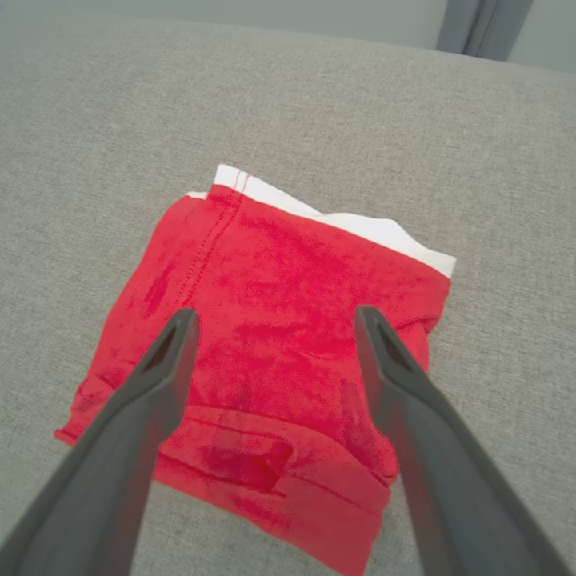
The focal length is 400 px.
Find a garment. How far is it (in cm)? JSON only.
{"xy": [277, 450], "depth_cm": 15.9}
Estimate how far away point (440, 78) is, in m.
0.30
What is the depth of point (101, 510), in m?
0.06
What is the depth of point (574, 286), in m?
0.22
